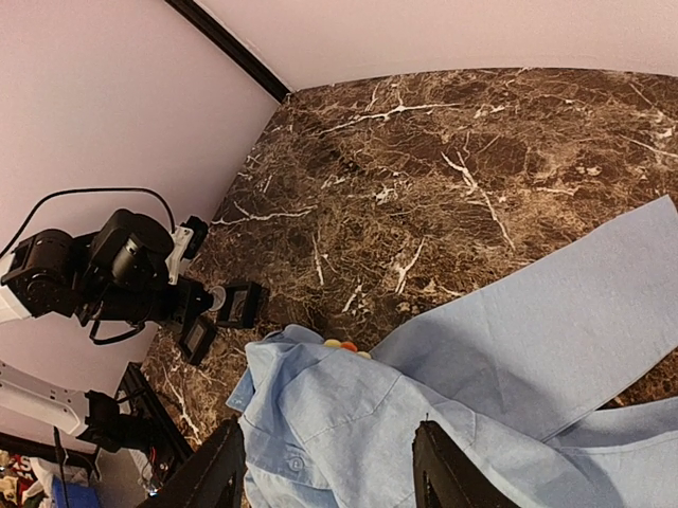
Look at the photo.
Prompt: Which is farther from the spot the photo was taken from, pixel (155, 416) or pixel (470, 174)? Tell me briefly.
Response: Between pixel (155, 416) and pixel (470, 174), the greater distance from the camera belongs to pixel (155, 416).

Prompt: Camera-to-pixel (49, 454) range? Roughly is fine. Tell me briefly.
Response: Relative to the camera, pixel (49, 454) sits at a depth of 57 centimetres.

Prompt: how far behind pixel (279, 254), depth-wise, is pixel (231, 31)? Roughly is fine. Tell me briefly.
Response: The depth gap between pixel (279, 254) and the farther pixel (231, 31) is 11 centimetres.

Prompt: How far does the camera sit from pixel (215, 52)? Roughly is fine. Tell me briefly.
Response: From where the picture was taken, pixel (215, 52) is about 69 centimetres away.

Prompt: Could you check if pixel (280, 178) is closer to the camera than 100 centimetres?
Response: Yes

